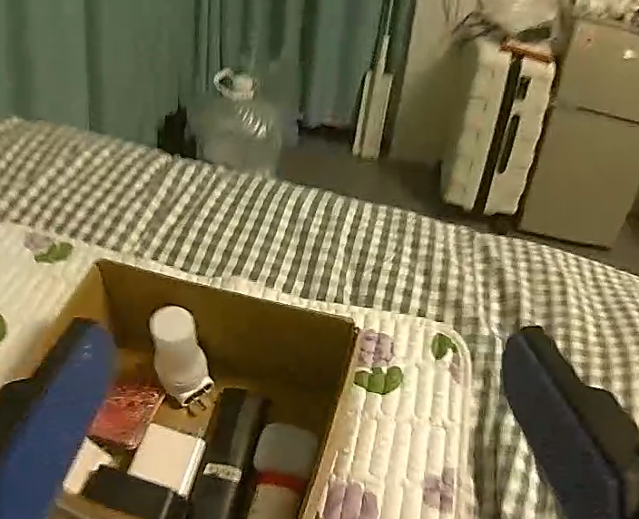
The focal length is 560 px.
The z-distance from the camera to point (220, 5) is 217.1 centimetres.
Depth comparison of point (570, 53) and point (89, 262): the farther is point (570, 53).
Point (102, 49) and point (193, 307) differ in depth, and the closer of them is point (193, 307).
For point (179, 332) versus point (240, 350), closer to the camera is point (179, 332).
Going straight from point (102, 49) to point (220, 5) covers 73.7 centimetres.
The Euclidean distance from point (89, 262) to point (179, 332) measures 21.7 centimetres.
